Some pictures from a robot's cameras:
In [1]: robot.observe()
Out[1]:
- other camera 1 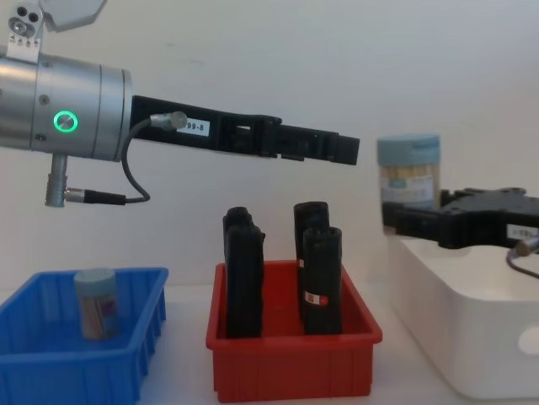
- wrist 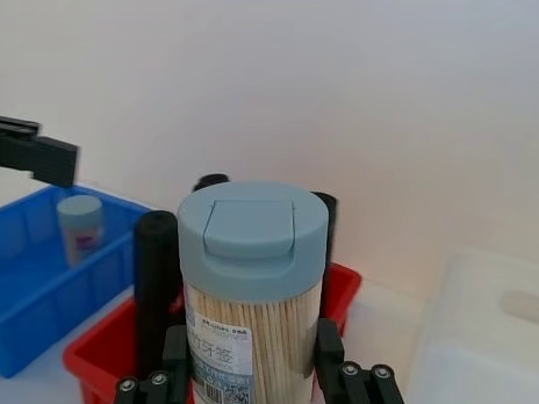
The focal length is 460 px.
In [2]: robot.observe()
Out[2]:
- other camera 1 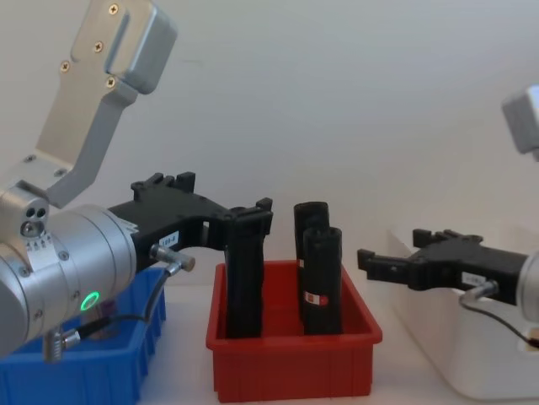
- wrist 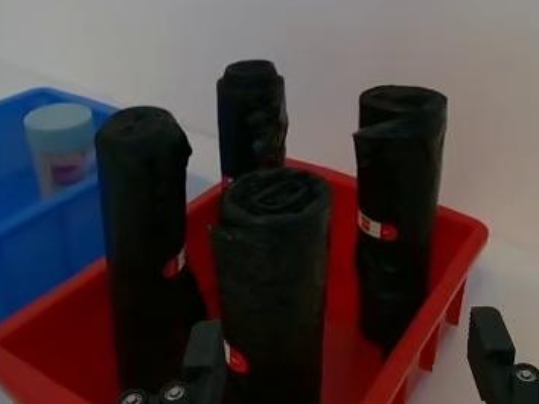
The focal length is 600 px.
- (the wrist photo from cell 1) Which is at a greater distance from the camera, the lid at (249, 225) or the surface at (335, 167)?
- Seen from the camera, of the lid at (249, 225) and the surface at (335, 167) the further one is the surface at (335, 167).
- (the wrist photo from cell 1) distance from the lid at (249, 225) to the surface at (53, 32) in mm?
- The surface at (53, 32) lies at a distance from the lid at (249, 225) of about 672 millimetres.
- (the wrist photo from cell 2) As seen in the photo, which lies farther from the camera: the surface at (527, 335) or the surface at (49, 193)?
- Of the surface at (527, 335) and the surface at (49, 193), the one farther from the camera is the surface at (49, 193).
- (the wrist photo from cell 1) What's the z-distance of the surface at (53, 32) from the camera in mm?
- The camera depth at the surface at (53, 32) is 662 millimetres.
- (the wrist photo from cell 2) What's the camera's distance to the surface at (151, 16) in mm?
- The camera depth at the surface at (151, 16) is 605 millimetres.
